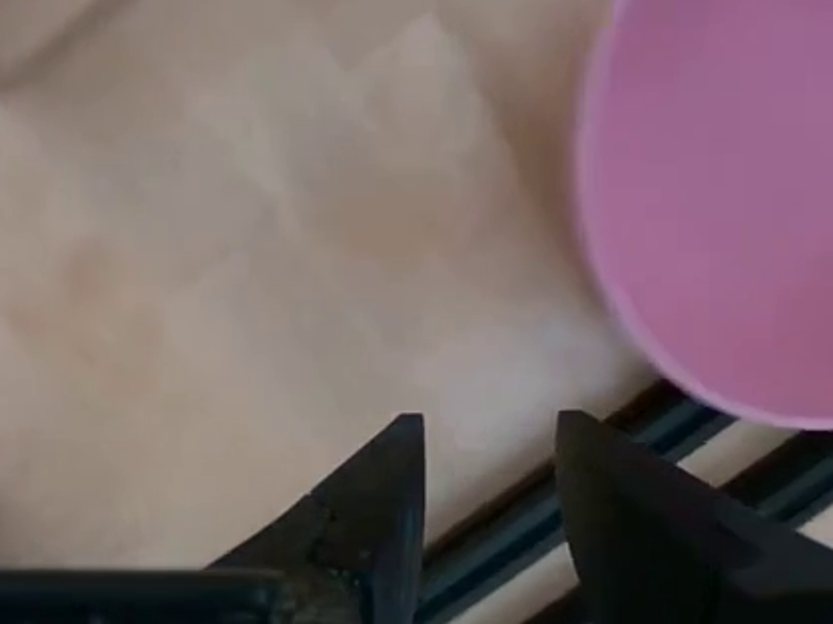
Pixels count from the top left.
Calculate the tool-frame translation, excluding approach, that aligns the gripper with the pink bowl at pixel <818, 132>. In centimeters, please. 12.7 cm to the right / 4.1 cm up.
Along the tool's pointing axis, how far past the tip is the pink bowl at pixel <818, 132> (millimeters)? 139 mm.
